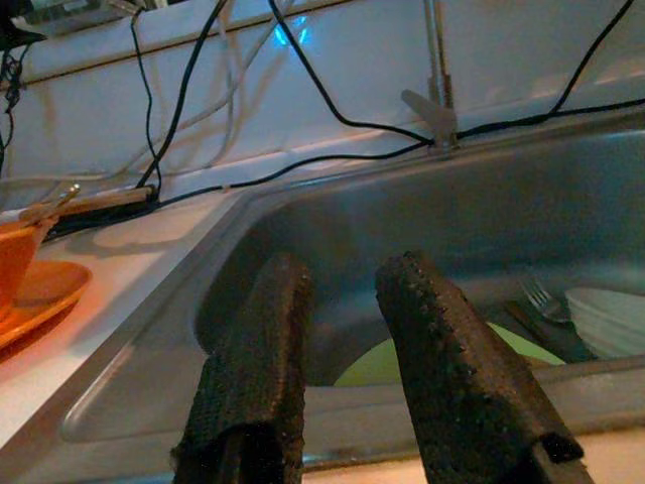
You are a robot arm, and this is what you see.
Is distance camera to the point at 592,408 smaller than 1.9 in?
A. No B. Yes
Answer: A. No
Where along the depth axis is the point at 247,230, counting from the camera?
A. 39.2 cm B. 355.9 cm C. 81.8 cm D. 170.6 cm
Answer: A. 39.2 cm
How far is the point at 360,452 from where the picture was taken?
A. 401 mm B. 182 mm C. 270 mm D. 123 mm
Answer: D. 123 mm
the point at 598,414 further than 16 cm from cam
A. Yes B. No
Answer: B. No
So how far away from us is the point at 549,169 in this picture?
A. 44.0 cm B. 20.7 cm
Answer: A. 44.0 cm
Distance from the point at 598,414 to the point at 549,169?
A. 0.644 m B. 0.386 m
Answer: B. 0.386 m
